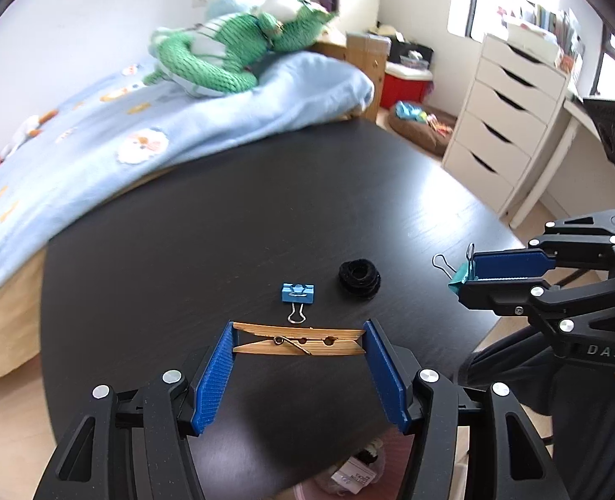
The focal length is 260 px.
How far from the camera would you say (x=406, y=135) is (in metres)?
1.157

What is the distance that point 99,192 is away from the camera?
0.276 meters

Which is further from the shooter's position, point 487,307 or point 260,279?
point 260,279

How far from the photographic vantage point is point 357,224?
0.878 ft

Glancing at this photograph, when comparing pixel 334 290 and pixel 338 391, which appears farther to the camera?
pixel 334 290

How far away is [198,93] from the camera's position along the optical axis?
1.197 ft

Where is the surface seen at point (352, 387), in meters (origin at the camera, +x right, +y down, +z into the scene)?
(0.034, 0.101, 0.169)

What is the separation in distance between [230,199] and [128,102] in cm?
62.1

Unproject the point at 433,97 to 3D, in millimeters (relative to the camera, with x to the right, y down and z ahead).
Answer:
(834, -1016, 1344)

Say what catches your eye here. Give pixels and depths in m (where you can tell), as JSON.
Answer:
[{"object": "blue binder clip", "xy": [297, 293], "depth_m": 0.205}, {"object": "wooden clothespin", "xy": [297, 344], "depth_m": 0.107}, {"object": "dark worktop", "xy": [214, 230], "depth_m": 0.257}, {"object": "green knitted toy", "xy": [230, 49], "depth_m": 0.352}, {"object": "bed", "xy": [67, 154]}, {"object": "black hair tie", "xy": [359, 280]}]

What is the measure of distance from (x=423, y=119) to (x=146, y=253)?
1.352m

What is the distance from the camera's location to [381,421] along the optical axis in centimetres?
15.2

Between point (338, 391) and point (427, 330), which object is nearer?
point (338, 391)

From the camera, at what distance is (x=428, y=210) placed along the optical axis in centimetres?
28.7

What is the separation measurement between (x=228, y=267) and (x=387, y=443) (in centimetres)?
45.5

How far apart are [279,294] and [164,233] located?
151mm

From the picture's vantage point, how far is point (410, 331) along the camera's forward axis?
197mm

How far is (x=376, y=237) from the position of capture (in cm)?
25.8
